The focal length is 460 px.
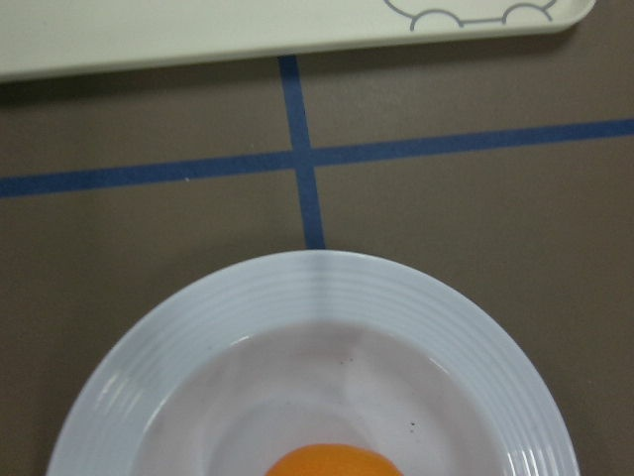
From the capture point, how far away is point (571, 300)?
0.25m

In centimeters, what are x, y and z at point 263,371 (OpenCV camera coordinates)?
(-2.4, 5.8, 20.3)

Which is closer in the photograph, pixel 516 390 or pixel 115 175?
pixel 516 390

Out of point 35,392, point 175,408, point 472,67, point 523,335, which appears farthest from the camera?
point 472,67

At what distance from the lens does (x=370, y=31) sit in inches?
10.15

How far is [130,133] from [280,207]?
8.7cm

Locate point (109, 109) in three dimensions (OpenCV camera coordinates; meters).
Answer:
(-0.109, -0.068, 0.240)

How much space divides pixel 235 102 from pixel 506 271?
0.562 ft

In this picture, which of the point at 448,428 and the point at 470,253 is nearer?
the point at 448,428

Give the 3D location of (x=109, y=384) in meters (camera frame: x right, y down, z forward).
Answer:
(-0.083, 0.058, 0.185)

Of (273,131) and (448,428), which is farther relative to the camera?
(273,131)

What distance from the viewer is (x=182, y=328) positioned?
191mm

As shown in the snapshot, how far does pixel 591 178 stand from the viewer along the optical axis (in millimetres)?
260

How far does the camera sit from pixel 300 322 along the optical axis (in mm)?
201

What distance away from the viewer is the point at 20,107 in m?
0.24

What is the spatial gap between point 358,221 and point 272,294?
0.07 metres

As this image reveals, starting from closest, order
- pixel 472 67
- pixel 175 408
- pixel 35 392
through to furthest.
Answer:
1. pixel 175 408
2. pixel 35 392
3. pixel 472 67

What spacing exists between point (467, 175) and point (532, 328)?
89 millimetres

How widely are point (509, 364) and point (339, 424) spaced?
0.267 feet

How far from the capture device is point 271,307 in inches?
7.80

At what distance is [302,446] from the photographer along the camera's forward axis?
0.696 ft

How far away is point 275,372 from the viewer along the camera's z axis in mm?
205

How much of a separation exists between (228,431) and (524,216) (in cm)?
18.8
